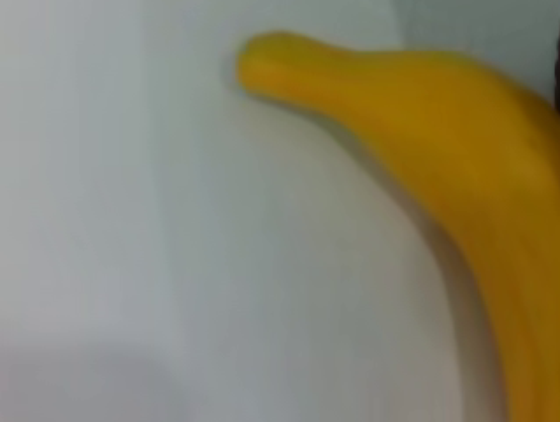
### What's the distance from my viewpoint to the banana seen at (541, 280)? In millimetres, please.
221 mm

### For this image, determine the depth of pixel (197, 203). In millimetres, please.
245 mm

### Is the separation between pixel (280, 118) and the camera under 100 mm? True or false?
false

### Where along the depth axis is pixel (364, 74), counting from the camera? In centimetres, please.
25.0 cm

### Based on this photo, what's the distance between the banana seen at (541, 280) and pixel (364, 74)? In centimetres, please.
6.5 cm

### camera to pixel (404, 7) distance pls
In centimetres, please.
29.2 cm

